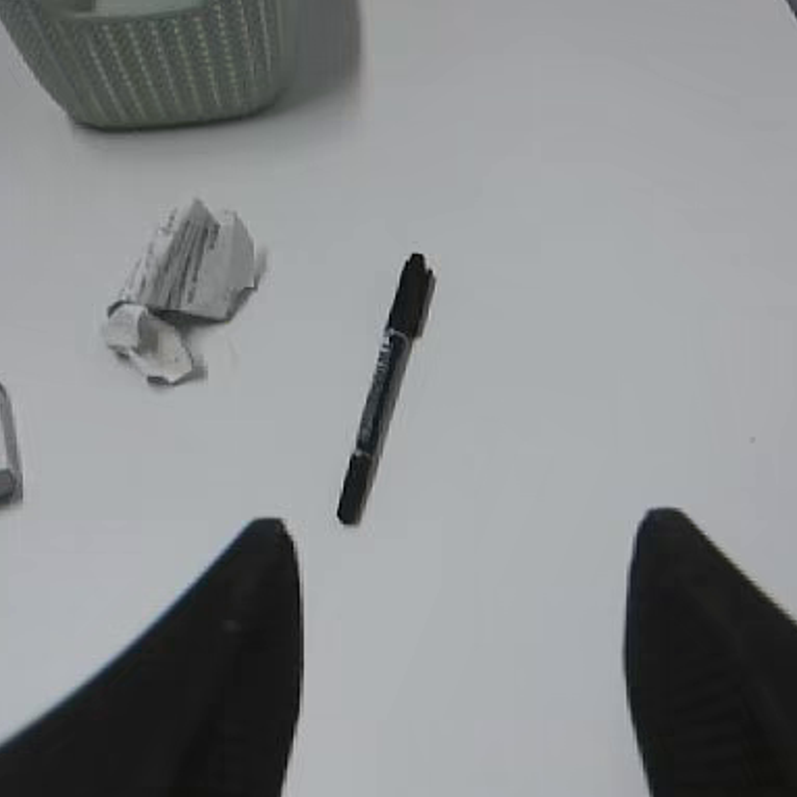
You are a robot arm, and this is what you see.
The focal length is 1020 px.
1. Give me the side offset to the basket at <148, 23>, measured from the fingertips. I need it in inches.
5.5in to the left
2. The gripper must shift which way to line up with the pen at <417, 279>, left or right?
Left
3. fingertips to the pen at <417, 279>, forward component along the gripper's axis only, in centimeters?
32.8cm
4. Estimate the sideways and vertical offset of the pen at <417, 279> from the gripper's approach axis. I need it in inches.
0.7in to the left, 2.8in down
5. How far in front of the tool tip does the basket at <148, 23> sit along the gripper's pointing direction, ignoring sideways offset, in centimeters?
40.1cm
